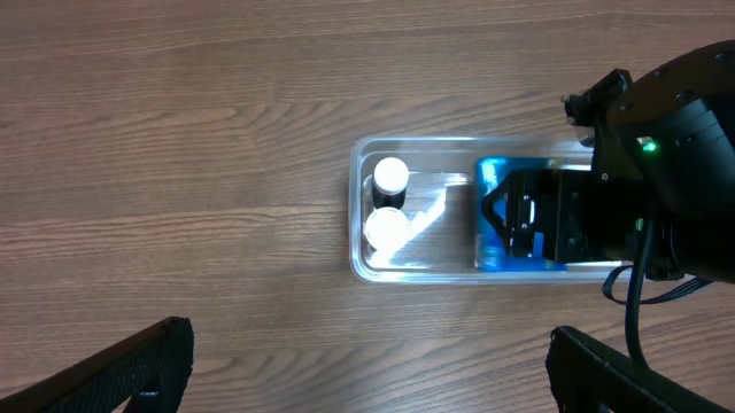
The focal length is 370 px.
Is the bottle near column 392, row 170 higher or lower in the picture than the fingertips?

higher

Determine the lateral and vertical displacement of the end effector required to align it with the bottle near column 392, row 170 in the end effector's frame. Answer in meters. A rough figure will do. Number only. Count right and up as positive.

(0.02, -0.04)

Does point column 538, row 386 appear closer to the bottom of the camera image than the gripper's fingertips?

yes

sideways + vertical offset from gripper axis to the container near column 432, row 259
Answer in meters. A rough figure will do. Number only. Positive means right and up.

(0.07, -0.17)

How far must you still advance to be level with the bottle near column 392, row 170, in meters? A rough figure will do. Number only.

0.23

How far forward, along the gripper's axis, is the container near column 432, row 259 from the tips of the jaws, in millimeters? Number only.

283

